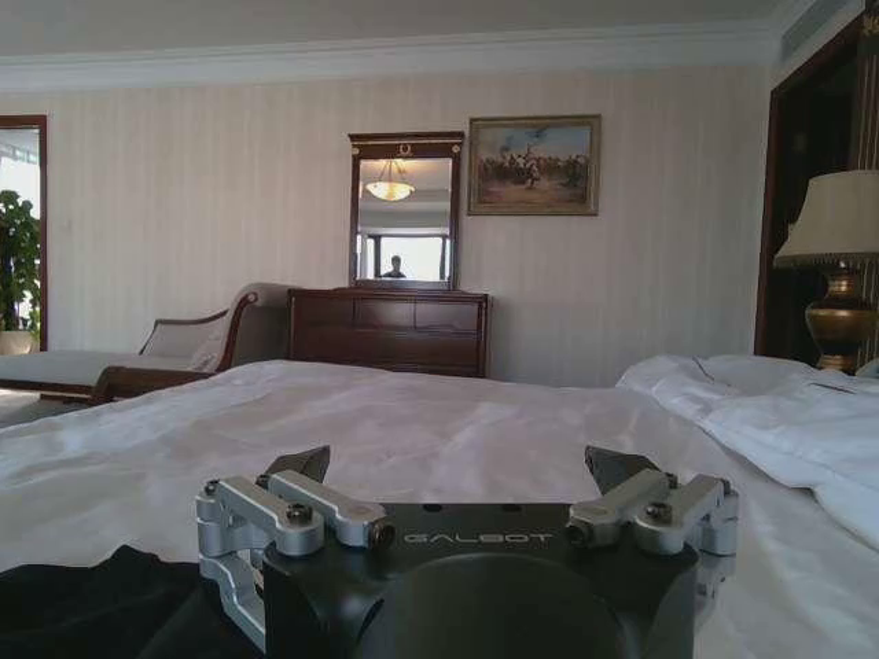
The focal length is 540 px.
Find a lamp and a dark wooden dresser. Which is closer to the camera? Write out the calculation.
Lamp: at (386, 188), depth ≈ 341.6 cm
Dark wooden dresser: at (394, 330), depth ≈ 300.4 cm
Compare the depths: 300.4 < 341.6
Answer: dark wooden dresser
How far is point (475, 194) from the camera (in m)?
3.359
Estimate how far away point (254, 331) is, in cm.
302.7
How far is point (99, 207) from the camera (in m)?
3.799
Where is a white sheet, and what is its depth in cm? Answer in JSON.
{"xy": [99, 479], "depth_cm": 53.1}
